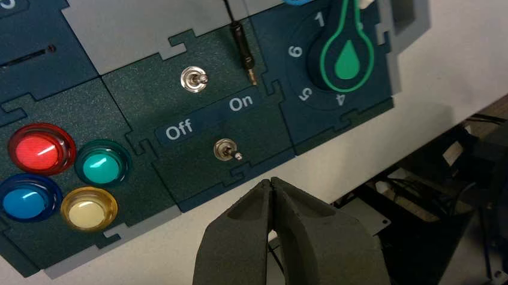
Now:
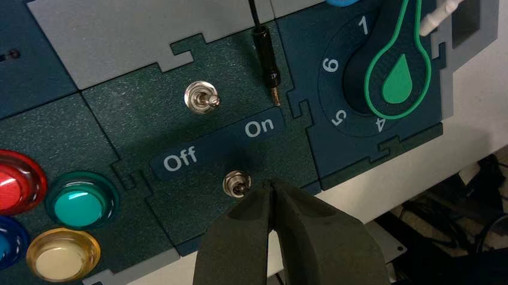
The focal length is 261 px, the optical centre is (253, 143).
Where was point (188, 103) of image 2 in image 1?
[183, 84]
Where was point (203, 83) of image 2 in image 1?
[194, 68]
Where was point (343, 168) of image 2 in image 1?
[312, 136]
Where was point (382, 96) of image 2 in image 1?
[335, 73]
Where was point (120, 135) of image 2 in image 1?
[131, 110]
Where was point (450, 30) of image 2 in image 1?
[391, 21]
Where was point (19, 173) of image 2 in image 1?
[56, 141]
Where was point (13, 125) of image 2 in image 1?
[50, 103]
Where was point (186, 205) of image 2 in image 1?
[185, 168]
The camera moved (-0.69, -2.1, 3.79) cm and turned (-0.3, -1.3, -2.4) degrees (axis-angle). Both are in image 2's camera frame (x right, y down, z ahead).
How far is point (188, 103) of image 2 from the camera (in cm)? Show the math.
In image 1: (183, 84)
Lens distortion: small
Without the rotation = (183, 84) rotated by (0.3, 1.3, 2.4) degrees = (192, 80)
Shift in y = 80 - 103 = -23 px
Pixels from centre = 80 - 143 = -63 px
Depth = (focal length * move down - pixels from centre * move ahead) / shift = (261 * (-2.1) - (-63) * 3.79) / (-23) = (-548.1 - (-238.77)) / (-23) = -309.33 / (-23) = 13.4 cm
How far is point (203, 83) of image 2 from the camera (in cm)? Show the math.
In image 1: (194, 68)
Lens distortion: small
Without the rotation = (194, 68) rotated by (0.3, 1.3, 2.4) degrees = (203, 65)
Shift in y = 65 - 83 = -18 px
Pixels from centre = 65 - 143 = -78 px
Depth = (focal length * move down - pixels from centre * move ahead) / shift = (261 * (-2.1) - (-78) * 3.79) / (-18) = (-548.1 - (-295.62)) / (-18) = -252.48 / (-18) = 14.0 cm
